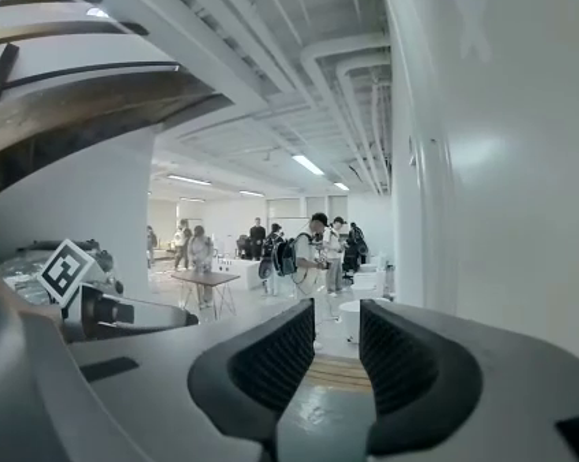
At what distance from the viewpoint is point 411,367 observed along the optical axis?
0.062 meters

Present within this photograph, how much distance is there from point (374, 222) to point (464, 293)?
4557 millimetres

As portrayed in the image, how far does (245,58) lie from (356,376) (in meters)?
2.921

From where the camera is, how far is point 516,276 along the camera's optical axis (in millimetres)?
90

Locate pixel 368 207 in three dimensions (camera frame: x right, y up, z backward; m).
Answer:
(1.786, 0.519, -4.415)

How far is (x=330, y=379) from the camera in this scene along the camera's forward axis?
1.683 m

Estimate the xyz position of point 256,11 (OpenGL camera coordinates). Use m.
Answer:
(-0.230, 1.089, -0.718)

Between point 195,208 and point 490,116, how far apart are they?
5277mm

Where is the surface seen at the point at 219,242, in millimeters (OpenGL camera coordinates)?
(-1597, -282, -4790)

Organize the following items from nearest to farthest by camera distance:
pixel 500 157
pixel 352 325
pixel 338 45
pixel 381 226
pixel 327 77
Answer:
pixel 500 157 → pixel 338 45 → pixel 327 77 → pixel 352 325 → pixel 381 226

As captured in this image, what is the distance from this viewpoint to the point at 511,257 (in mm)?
97

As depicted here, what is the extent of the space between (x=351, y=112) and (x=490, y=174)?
68.90 inches

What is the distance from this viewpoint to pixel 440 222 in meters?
0.259

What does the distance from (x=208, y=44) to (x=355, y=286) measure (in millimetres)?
3972

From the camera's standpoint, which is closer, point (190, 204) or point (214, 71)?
point (214, 71)

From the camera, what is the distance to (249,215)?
15.527 feet

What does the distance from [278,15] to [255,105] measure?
2.855ft

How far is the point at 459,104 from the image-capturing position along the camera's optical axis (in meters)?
0.152

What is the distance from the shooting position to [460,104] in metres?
0.147

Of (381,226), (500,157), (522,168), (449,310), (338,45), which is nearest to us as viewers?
(522,168)

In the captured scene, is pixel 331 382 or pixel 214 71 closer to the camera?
pixel 214 71

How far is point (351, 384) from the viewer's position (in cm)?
155.6

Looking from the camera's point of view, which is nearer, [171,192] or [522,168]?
[522,168]
